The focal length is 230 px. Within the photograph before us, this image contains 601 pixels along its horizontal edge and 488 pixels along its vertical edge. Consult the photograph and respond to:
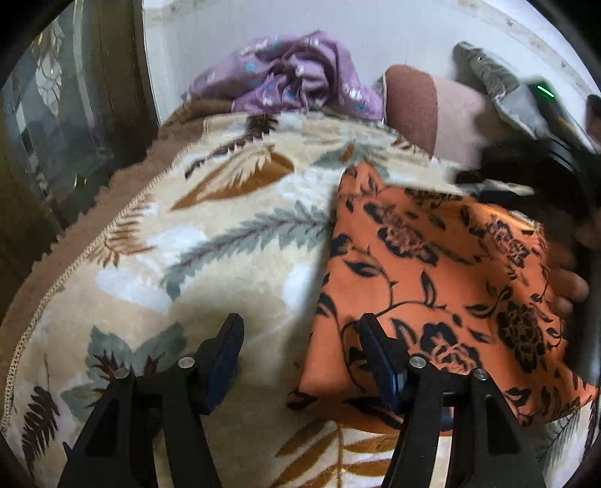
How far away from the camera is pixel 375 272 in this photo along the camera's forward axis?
0.153 m

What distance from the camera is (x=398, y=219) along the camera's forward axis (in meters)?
0.211

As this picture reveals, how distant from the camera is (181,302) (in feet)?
0.562

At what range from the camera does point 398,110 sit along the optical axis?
0.392m

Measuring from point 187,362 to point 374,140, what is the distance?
1.415ft

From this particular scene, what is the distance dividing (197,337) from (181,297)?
4.5cm

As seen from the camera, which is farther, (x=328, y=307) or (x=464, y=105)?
(x=464, y=105)

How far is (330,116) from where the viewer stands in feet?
1.287

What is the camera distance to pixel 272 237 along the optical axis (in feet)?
0.709

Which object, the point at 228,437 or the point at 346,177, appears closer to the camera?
the point at 228,437

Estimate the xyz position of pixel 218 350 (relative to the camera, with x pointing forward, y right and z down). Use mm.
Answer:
(84, -33, 37)

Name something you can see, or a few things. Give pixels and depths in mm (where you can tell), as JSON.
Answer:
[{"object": "leaf-patterned blanket", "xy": [225, 240], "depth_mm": 219}, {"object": "crumpled purple flowered garment", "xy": [297, 79], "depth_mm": 339}, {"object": "grey pillow", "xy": [500, 83]}]

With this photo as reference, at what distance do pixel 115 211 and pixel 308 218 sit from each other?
295mm

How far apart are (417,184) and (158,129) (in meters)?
0.937

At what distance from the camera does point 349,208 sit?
19.9cm

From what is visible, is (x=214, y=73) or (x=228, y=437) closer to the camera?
(x=228, y=437)

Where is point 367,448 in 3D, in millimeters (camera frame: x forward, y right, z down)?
(101, 42, 117)

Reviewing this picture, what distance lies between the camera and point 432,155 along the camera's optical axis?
0.380 m
